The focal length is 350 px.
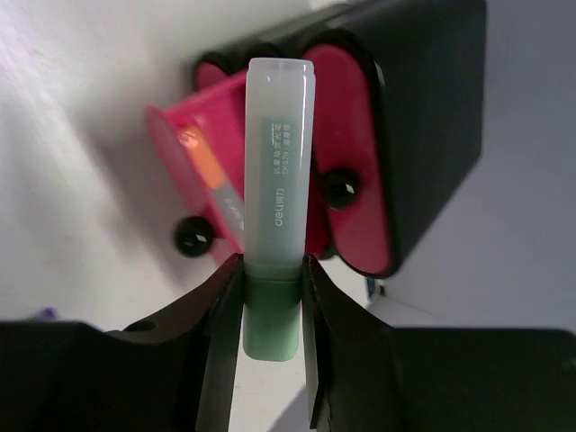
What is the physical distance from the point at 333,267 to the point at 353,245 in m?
0.254

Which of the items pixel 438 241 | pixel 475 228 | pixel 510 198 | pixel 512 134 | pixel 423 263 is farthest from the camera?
pixel 423 263

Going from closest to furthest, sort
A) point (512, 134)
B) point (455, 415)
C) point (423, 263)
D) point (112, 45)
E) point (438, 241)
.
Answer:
point (455, 415), point (112, 45), point (512, 134), point (438, 241), point (423, 263)

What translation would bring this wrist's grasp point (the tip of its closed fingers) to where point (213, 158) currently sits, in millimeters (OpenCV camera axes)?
(-42, -57, 79)

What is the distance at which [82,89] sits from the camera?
0.822ft

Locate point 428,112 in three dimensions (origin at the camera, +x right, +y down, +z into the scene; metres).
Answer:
(0.102, -0.079, 0.255)

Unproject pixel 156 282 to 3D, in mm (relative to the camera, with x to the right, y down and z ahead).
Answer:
(-122, 56, 324)

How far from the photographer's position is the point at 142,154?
11.50 inches

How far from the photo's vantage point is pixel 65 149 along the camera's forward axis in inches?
9.86

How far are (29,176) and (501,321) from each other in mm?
663

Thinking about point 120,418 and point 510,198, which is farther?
point 510,198

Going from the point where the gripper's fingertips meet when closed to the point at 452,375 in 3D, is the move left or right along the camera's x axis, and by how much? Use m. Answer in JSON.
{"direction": "right", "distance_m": 0.021}

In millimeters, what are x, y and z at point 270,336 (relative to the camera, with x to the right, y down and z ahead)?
(-7, 45, 137)

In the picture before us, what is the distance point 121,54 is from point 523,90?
0.416m

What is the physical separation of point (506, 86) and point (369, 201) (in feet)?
0.935

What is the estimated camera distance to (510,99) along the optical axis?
41.0cm

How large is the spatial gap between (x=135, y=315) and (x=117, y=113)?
174mm

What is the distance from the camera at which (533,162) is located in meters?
0.429

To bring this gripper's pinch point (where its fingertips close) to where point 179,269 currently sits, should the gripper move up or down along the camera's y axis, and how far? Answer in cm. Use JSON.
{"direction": "down", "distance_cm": 3.0}

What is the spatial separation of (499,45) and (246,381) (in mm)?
497

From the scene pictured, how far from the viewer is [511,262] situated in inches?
20.31

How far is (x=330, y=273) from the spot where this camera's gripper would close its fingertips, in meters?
0.402

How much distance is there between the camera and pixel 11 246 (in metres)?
0.238

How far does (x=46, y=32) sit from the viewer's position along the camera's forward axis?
0.752 ft

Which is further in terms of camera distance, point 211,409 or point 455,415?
point 211,409

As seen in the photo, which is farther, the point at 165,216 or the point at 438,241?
the point at 438,241

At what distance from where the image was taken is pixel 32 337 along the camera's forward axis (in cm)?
3.3
